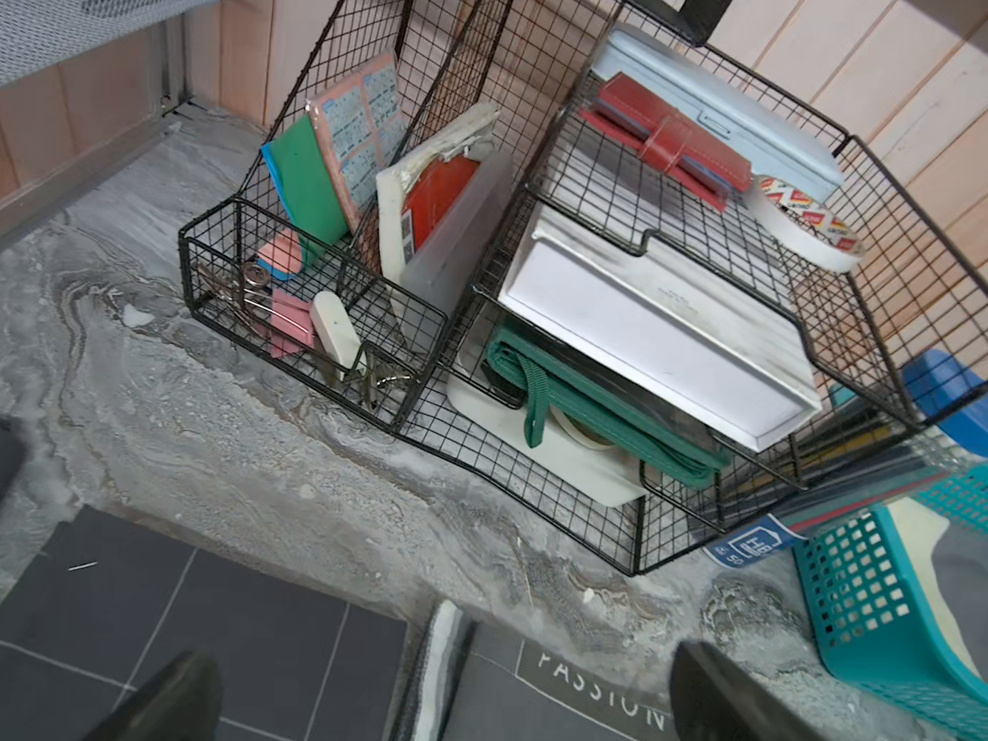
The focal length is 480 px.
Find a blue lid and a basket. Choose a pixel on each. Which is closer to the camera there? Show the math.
Blue lid: at (982, 426), depth ≈ 27.2 cm
Basket: at (492, 25), depth ≈ 47.6 cm
Depths: 27.2 < 47.6
Closer: blue lid
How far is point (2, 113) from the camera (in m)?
0.383
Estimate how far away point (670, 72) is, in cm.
34.9
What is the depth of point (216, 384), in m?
0.345
